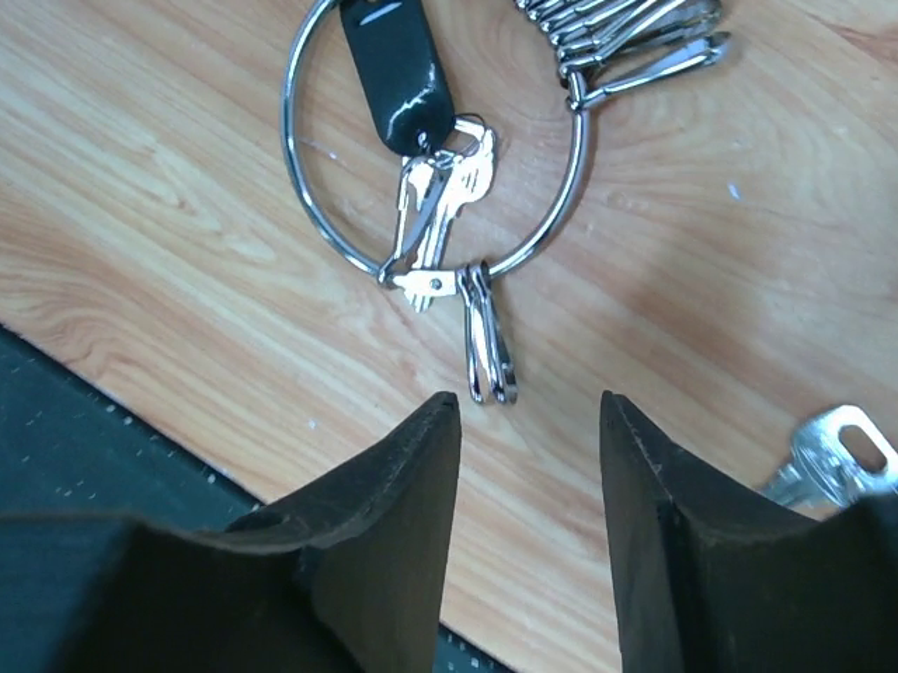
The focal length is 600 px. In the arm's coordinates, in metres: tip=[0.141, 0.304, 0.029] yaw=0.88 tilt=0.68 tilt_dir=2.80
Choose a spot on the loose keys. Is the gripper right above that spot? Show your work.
Loose keys: pixel (834, 461)
Where the gripper would land: (528, 381)
Offset right in the picture ~ 0.080 m
Offset up in the picture ~ -0.014 m
Picture right, in the arm's axes = (cos(yaw), sin(yaw)) = (cos(0.88), sin(0.88)) = (0.637, 0.771)
Picture up, in the arm's axes = (-sin(yaw), cos(yaw)) = (-0.771, 0.637)
Move = offset right * picture right + offset up * picture up = 0.080 * (0.637, 0.771) + (-0.014) * (-0.771, 0.637) = (0.062, 0.053) m
New position = tip + move = (0.141, 0.304) + (0.062, 0.053) = (0.203, 0.357) m
Length of the move = sqrt(0.062**2 + 0.053**2) = 0.082 m
Lined up (within 0.02 m)? 0.082 >= 0.02, so no
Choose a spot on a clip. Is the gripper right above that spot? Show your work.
Clip: pixel (487, 344)
Where the gripper would land: (528, 381)
Offset right in the picture ~ -0.010 m
Offset up in the picture ~ 0.012 m
Picture right, in the arm's axes = (cos(yaw), sin(yaw)) = (cos(0.88), sin(0.88)) = (0.637, 0.771)
Picture up, in the arm's axes = (-sin(yaw), cos(yaw)) = (-0.771, 0.637)
Move = offset right * picture right + offset up * picture up = -0.010 * (0.637, 0.771) + 0.012 * (-0.771, 0.637) = (-0.016, 0.000) m
New position = tip + move = (0.141, 0.304) + (-0.016, 0.000) = (0.125, 0.304) m
Length of the move = sqrt((-0.016)**2 + 0.000**2) = 0.016 m
Lined up (within 0.02 m)? 0.016 < 0.02, so yes
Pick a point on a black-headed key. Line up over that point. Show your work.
Black-headed key: pixel (392, 62)
Where the gripper would land: (528, 381)
Offset right in the picture ~ -0.033 m
Offset up in the picture ~ 0.083 m
Picture right, in the arm's axes = (cos(yaw), sin(yaw)) = (cos(0.88), sin(0.88)) = (0.637, 0.771)
Picture up, in the arm's axes = (-sin(yaw), cos(yaw)) = (-0.771, 0.637)
Move = offset right * picture right + offset up * picture up = -0.033 * (0.637, 0.771) + 0.083 * (-0.771, 0.637) = (-0.085, 0.027) m
New position = tip + move = (0.141, 0.304) + (-0.085, 0.027) = (0.056, 0.331) m
Length of the move = sqrt((-0.085)**2 + 0.027**2) = 0.089 m
Lined up to begin with (within 0.02 m)? 0.089 >= 0.02, so no
